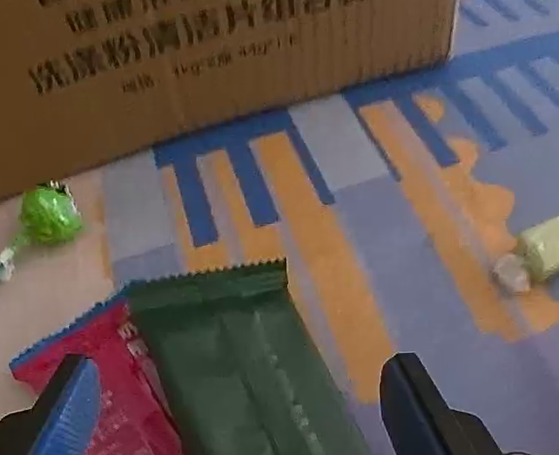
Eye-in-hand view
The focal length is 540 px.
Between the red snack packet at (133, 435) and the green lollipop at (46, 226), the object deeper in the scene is the green lollipop.
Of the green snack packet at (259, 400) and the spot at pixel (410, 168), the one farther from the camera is the spot at pixel (410, 168).
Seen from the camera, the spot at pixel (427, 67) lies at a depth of 24.2 centimeters.
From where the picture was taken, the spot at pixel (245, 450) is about 12.7 centimeters away.
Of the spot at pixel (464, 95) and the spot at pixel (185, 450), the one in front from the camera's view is the spot at pixel (185, 450).
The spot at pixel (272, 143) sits 22.2 centimeters from the camera.
